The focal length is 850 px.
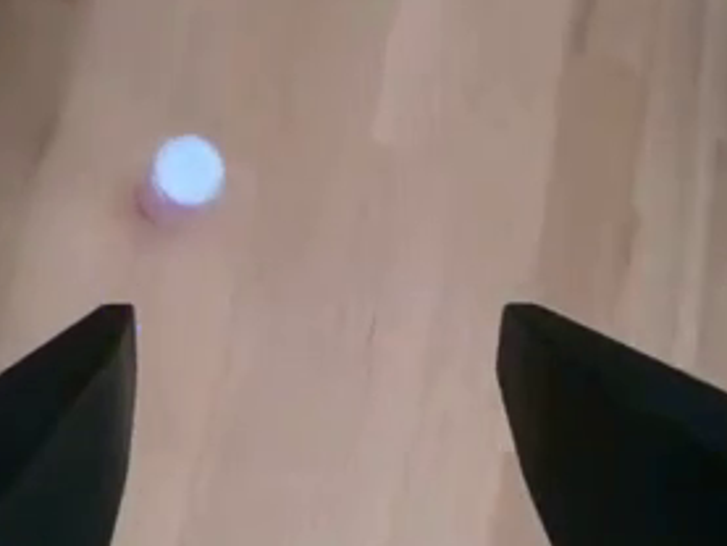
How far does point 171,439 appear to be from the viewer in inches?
13.96

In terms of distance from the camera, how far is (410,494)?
0.394 m

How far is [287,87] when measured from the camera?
1.294 feet

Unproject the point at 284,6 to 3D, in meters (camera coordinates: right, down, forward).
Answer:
(-0.038, -0.128, 0.399)

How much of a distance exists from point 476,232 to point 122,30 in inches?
7.63

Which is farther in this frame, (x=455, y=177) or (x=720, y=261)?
(x=720, y=261)

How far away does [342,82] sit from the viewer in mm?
405

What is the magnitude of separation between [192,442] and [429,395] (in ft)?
0.368

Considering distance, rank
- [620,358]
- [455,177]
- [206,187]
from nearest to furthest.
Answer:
[620,358], [206,187], [455,177]

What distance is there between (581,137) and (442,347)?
137 millimetres

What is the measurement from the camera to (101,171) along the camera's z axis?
355mm

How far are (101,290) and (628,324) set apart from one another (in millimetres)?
262

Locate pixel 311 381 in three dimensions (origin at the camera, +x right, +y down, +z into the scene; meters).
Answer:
(-0.025, 0.048, 0.382)

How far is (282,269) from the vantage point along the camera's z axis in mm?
383

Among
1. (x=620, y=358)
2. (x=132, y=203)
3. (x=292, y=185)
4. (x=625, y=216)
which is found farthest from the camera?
(x=625, y=216)

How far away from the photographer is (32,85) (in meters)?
0.347

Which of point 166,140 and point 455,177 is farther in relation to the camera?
point 455,177

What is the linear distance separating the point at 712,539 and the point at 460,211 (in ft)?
1.166

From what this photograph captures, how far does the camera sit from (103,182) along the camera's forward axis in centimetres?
35.5

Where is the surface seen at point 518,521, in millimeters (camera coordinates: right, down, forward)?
(69, 113, 413)

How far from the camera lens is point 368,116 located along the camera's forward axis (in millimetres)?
409

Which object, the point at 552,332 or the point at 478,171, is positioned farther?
the point at 478,171

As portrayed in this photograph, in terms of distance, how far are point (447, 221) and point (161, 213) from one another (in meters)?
0.139
